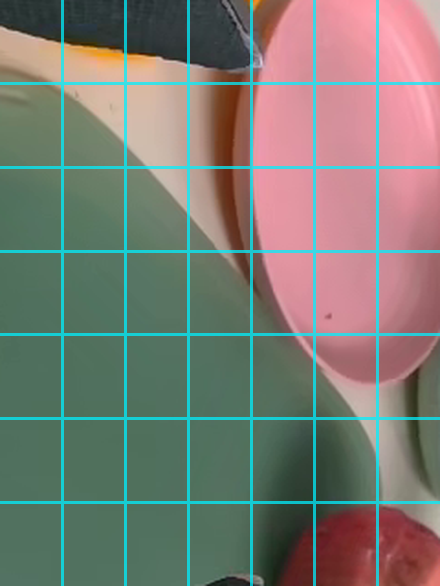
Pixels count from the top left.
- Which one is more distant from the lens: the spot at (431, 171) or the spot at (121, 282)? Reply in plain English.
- Comparing how far the spot at (431, 171) and the spot at (121, 282) are from the camera, the farther is the spot at (431, 171).
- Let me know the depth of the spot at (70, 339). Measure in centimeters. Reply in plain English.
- The camera sees the spot at (70, 339) at a depth of 23.0 centimetres.
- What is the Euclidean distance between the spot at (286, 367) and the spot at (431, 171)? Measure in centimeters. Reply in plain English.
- The spot at (431, 171) lies at a distance from the spot at (286, 367) of about 15.5 centimetres.
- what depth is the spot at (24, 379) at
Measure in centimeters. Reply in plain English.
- The range from the camera to the spot at (24, 379) is 21.9 centimetres.
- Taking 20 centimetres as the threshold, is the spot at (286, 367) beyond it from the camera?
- yes
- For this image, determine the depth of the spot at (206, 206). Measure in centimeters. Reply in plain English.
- The estimated depth of the spot at (206, 206) from the camera is 27.5 centimetres.
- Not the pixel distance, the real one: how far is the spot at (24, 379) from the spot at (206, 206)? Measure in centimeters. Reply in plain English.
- The distance from the spot at (24, 379) to the spot at (206, 206) is 9.6 centimetres.
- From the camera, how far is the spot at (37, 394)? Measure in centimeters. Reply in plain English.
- The z-distance from the camera to the spot at (37, 394) is 22.2 centimetres.
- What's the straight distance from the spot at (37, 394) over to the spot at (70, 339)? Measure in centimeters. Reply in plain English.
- The actual distance between the spot at (37, 394) and the spot at (70, 339) is close to 1.9 centimetres.
